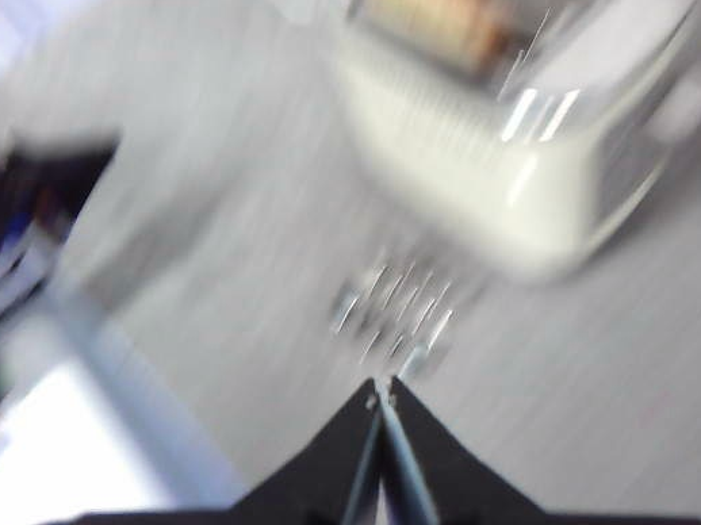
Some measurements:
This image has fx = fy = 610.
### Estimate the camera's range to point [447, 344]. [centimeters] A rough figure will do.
approx. 49 centimetres

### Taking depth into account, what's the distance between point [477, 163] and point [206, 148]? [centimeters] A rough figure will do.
approx. 38 centimetres

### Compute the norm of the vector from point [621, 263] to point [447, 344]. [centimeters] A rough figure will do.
approx. 15 centimetres

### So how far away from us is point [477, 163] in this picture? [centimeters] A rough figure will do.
approx. 41 centimetres

